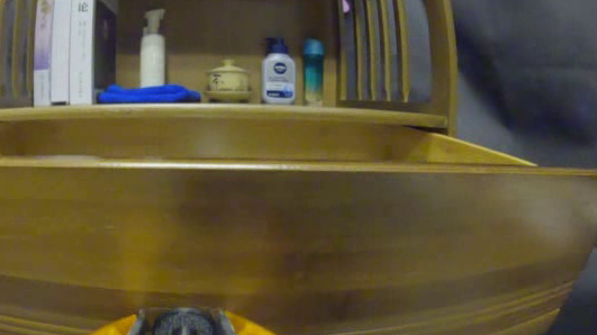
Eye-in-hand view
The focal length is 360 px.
Input: Tell me how far into the scene the countertop at (200, 116) sits, measured from the camera.
Output: 12.3in
Input: Tell me how far into the scene the wooden drawer at (200, 238) sits, measured from the camera.
Output: 5.0in
Input: Tell me how far into the scene the small lidded pot at (229, 80) sits, measured from the camera.
Output: 22.6in
